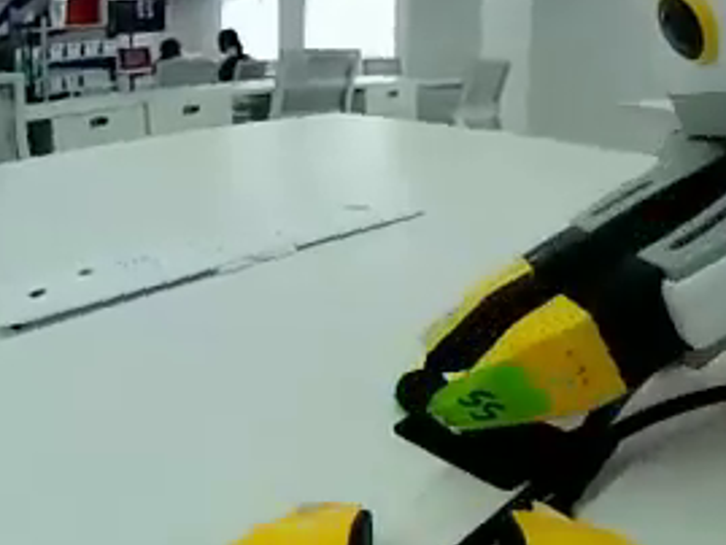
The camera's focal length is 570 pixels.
(1) Of the two, the spot at pixel (619, 60) and the spot at pixel (470, 98), which one is farther back?
Solution: the spot at pixel (619, 60)
(2) distance from camera to the spot at pixel (330, 12) in millimetres?
Solution: 5681 mm
(3) Would the spot at pixel (711, 168) be farther from the viewpoint than the spot at pixel (252, 392)? Answer yes or no.
Solution: no
(4) Let me know the depth of the spot at pixel (298, 403). Use millimetres.
Solution: 188 mm
(5) Looking at this photo, what's the depth of the spot at pixel (82, 357) in millimetres?
Solution: 211 mm
